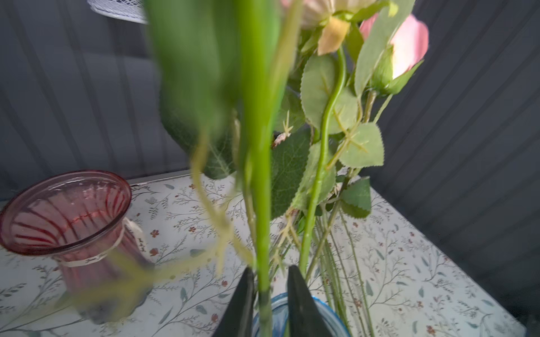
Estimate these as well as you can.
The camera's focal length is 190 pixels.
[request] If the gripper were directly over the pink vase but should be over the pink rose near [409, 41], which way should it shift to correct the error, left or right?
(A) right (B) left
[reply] A
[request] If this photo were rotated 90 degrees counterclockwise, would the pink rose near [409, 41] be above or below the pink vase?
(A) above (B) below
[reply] A
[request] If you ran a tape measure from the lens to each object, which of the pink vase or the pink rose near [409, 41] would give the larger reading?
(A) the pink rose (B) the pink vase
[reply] B
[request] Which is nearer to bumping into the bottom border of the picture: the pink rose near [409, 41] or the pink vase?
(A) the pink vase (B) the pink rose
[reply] A
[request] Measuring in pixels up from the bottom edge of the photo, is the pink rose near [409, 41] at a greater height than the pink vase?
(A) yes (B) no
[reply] A
